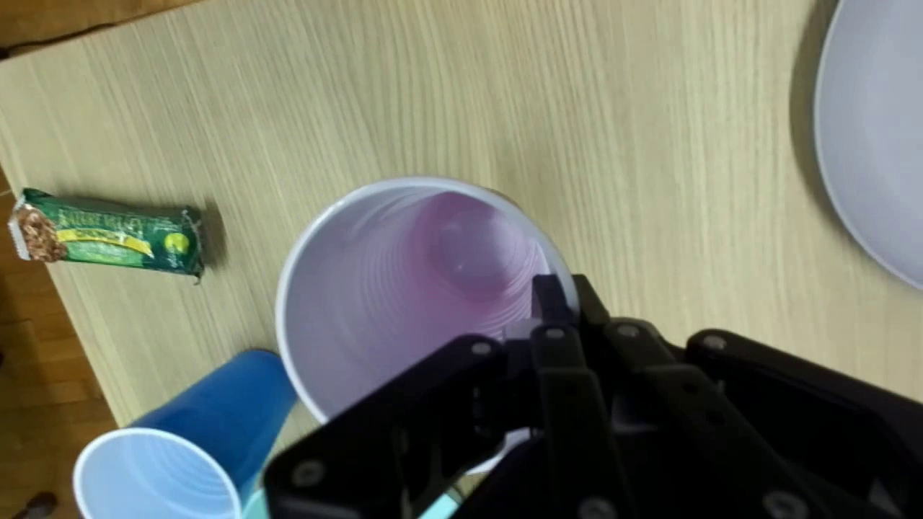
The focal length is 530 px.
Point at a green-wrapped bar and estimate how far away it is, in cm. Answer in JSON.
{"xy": [107, 232], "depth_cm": 33.9}
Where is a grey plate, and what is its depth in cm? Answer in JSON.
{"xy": [879, 143], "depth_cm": 29.6}
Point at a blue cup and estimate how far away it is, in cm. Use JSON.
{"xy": [198, 426], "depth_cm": 29.0}
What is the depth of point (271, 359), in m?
0.379
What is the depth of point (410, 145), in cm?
33.0
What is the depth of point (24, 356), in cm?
127.8
